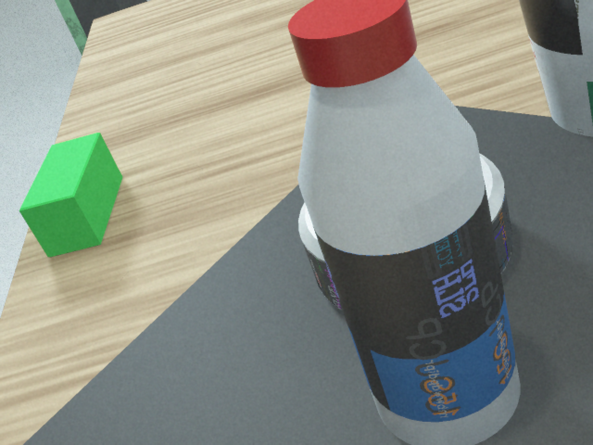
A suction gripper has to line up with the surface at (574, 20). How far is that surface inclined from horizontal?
~83°
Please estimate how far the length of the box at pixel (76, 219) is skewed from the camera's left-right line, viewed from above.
~90°
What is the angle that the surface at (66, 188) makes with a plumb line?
~90°
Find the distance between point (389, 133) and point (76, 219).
~25.6 centimeters
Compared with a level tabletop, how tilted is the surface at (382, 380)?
~90°
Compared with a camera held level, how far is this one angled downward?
~35°
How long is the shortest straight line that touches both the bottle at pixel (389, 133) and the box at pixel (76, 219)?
~19.3 centimeters
